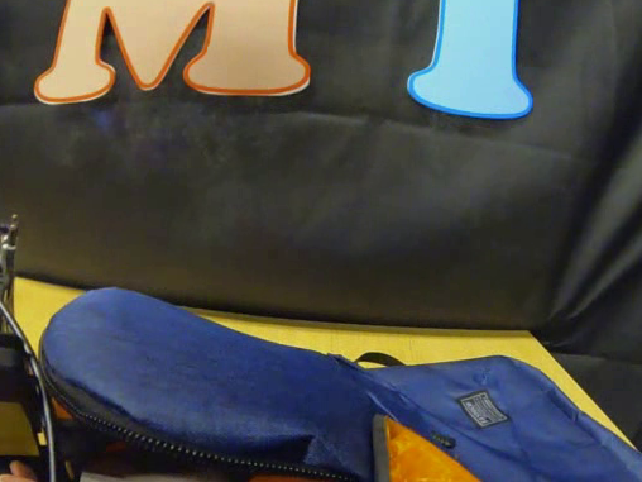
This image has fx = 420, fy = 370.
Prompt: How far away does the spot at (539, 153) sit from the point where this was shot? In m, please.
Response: 0.511 m.

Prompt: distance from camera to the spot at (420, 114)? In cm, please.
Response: 49.9 cm.

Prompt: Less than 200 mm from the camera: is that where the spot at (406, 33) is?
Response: No.

